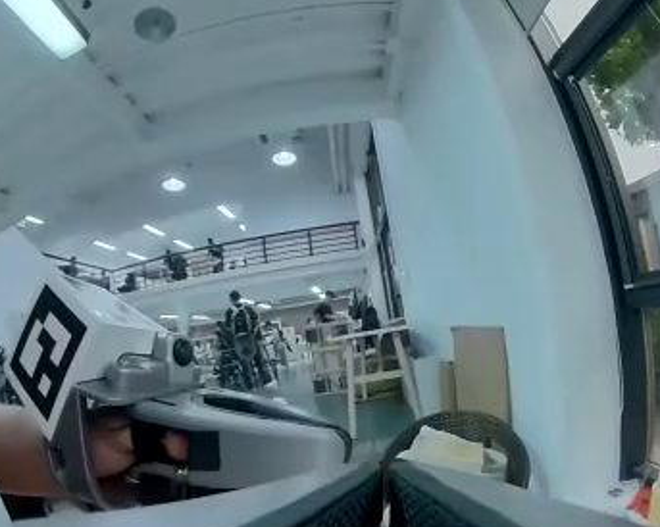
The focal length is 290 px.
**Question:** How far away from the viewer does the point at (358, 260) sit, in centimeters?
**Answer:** 603.0 centimeters

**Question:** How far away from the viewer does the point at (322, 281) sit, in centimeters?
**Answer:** 601.8 centimeters

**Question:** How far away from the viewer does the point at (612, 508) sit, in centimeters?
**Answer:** 40.2 centimeters

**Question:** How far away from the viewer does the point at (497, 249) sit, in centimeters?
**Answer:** 97.2 centimeters

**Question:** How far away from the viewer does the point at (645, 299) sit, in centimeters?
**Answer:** 53.2 centimeters

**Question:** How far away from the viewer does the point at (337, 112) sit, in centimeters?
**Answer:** 201.5 centimeters

